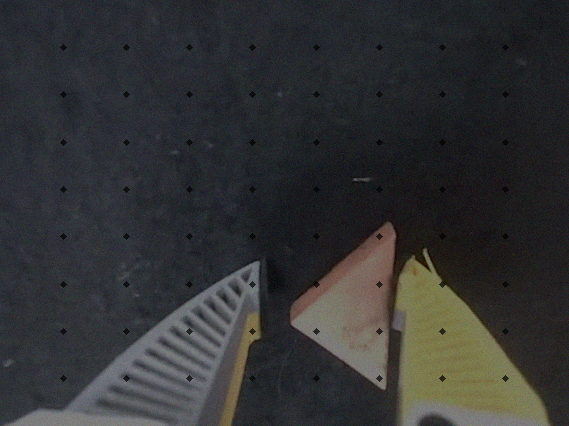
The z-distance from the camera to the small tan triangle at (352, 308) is 11.8cm.
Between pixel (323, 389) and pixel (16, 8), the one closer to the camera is pixel (16, 8).
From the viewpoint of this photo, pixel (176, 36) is 9.5cm away.
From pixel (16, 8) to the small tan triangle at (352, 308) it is 9.8cm.
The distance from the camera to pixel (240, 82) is 9.9cm.
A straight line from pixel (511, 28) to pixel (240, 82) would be 5.6cm long.
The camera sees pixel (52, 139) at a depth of 10.5cm.
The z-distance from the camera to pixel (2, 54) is 9.7cm.
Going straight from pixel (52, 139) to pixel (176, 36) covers 3.7cm.
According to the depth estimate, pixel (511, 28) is 9.4cm from the camera.
